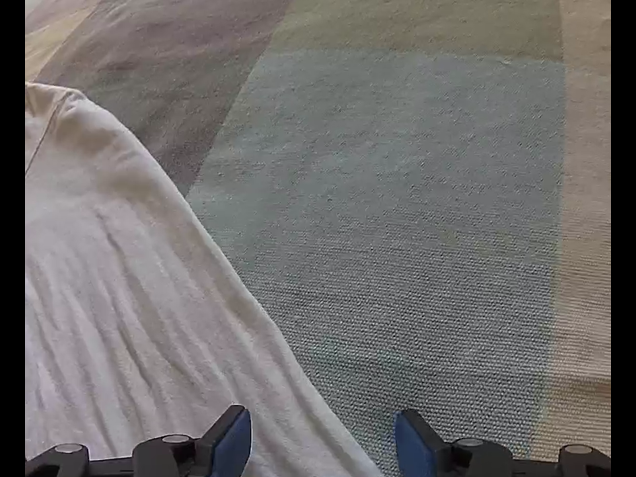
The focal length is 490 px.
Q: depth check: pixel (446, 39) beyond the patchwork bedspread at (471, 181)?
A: Yes.
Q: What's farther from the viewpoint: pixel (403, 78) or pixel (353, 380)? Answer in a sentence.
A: Pixel (403, 78) sits farther back.
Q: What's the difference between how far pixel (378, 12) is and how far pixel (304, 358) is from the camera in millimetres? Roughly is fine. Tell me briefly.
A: 105 mm farther.
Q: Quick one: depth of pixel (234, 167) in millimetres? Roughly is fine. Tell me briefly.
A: Somewhere near 240 mm.
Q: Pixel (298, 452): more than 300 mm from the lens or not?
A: No.
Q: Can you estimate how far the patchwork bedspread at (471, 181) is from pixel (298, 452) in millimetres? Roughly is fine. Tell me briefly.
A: About 127 mm, straight-line.
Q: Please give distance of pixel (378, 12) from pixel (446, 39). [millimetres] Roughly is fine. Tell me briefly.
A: About 52 mm, straight-line.
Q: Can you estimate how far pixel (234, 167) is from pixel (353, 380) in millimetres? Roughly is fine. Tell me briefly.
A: Straight line: 125 mm.
